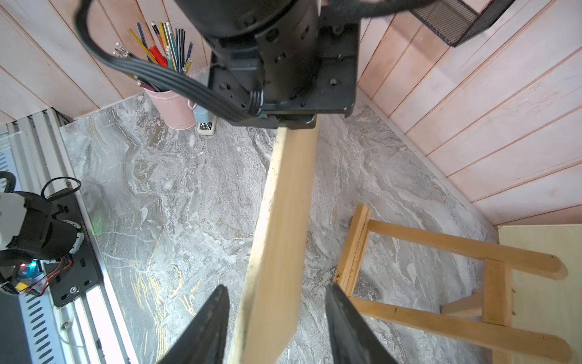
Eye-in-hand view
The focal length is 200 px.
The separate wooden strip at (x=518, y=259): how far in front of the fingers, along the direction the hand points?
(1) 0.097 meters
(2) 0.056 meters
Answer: (1) 0.097 meters
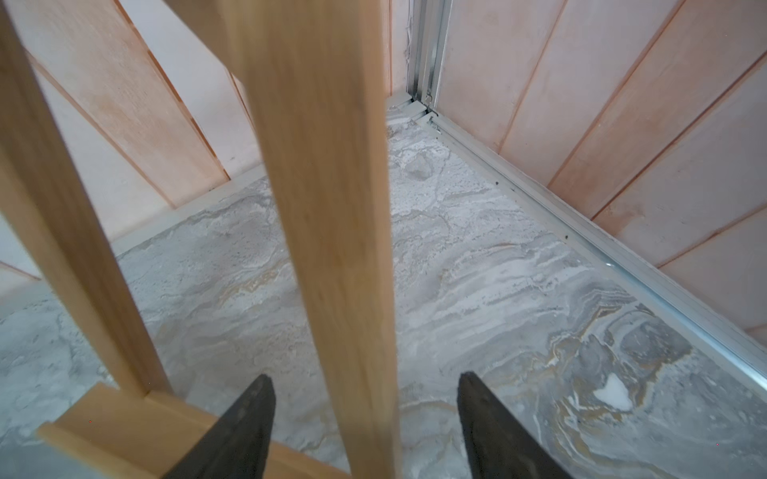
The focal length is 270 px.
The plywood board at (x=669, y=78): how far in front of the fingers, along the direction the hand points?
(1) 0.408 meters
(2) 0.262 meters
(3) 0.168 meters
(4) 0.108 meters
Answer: (3) 0.168 meters
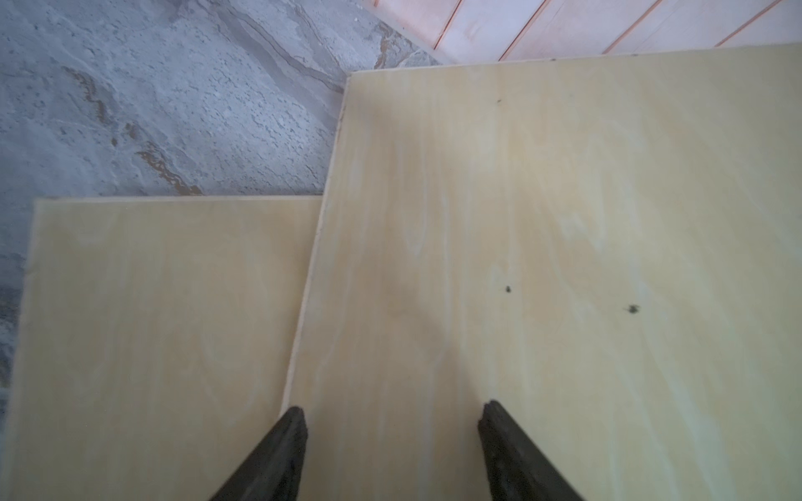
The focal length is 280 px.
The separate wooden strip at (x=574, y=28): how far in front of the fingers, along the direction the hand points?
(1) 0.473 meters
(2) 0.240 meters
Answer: (2) 0.240 meters
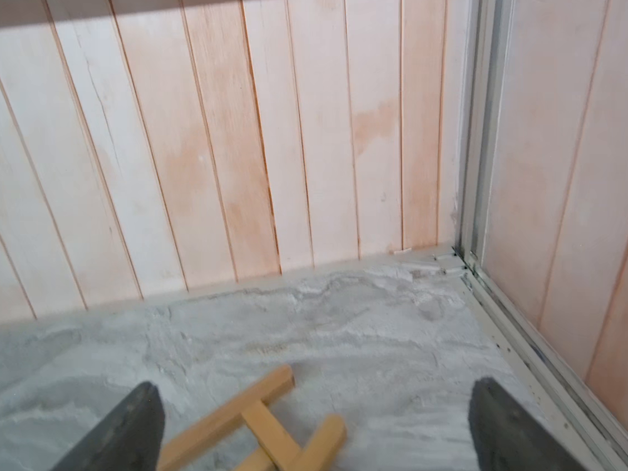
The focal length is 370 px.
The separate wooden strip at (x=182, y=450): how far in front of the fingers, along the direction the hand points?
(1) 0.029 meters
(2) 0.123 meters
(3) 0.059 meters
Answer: (2) 0.123 meters
